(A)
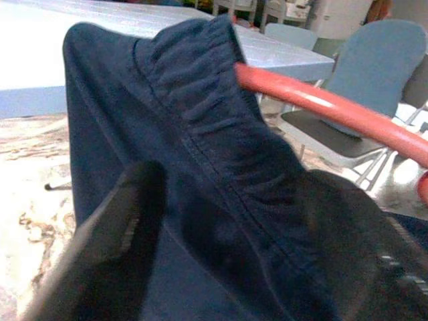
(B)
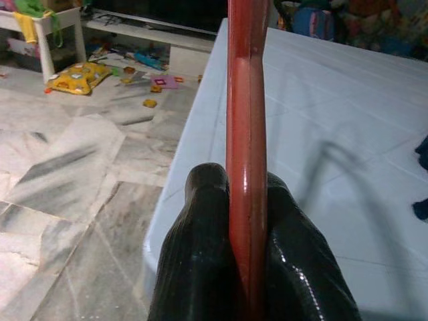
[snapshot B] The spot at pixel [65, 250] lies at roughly 34.4 in from the camera.
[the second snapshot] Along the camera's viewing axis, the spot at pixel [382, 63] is 28.3 in out.
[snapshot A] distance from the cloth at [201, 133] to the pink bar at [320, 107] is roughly 1.5 in
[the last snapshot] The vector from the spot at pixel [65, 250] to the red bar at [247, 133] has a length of 39.0 in.
